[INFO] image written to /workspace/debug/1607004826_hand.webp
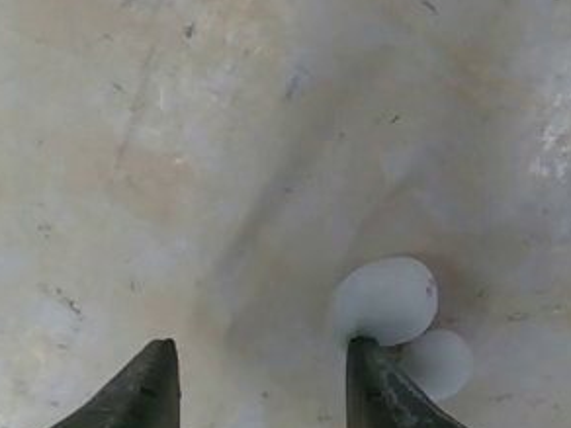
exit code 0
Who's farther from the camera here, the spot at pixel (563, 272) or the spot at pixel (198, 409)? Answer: the spot at pixel (198, 409)
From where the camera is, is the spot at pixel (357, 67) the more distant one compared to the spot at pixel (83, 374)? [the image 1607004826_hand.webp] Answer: no
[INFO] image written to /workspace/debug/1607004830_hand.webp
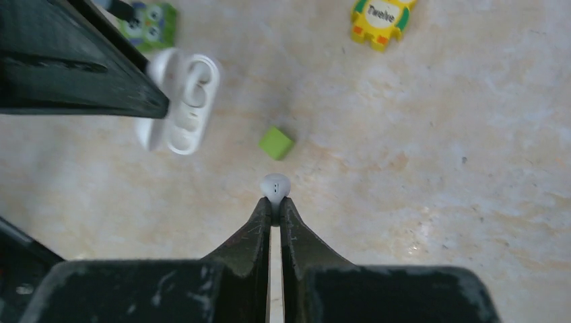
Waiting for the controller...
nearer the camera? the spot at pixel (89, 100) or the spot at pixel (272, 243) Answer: the spot at pixel (272, 243)
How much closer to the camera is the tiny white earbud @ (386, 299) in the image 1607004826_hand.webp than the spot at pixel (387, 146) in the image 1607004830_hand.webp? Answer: 0.131 m
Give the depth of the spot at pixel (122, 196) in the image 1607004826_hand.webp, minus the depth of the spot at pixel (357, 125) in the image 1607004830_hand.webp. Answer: -0.136 m
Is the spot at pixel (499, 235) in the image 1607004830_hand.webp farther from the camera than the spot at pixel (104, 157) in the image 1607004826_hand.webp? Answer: yes
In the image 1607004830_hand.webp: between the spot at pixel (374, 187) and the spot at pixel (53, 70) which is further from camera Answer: the spot at pixel (374, 187)
